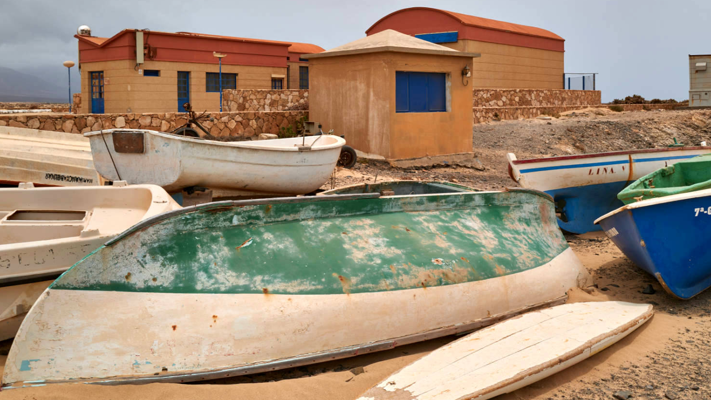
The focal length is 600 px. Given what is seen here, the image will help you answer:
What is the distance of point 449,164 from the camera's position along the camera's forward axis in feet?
44.0

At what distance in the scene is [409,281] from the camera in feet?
14.1

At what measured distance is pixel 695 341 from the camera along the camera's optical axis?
4546mm

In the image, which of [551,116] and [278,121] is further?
[551,116]

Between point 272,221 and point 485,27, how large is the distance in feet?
66.9

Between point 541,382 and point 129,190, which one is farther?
point 129,190

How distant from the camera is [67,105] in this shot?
37.9m

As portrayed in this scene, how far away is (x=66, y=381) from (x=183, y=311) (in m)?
0.69

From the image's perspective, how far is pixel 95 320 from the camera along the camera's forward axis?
342cm

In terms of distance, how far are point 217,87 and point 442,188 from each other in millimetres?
18210

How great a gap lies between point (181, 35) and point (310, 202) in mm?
18664

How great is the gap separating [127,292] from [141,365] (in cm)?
43

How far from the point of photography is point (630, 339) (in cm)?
452

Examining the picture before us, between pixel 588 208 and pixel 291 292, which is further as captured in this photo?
pixel 588 208

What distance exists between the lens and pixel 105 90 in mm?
21249

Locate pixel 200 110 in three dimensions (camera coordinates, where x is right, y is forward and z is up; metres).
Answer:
(-5.65, 22.04, 3.29)

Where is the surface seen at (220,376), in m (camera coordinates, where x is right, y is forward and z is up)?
(-0.78, 3.53, -1.02)

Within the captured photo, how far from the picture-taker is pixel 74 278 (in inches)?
136

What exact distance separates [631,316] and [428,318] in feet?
5.48

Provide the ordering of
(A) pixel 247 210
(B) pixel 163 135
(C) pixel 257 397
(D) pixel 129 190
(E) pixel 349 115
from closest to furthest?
(C) pixel 257 397
(A) pixel 247 210
(D) pixel 129 190
(B) pixel 163 135
(E) pixel 349 115

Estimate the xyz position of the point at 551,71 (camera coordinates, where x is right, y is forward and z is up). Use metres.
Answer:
(8.88, 26.96, 5.84)

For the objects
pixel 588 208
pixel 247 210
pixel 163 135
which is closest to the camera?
pixel 247 210

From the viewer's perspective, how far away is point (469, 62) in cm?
1362
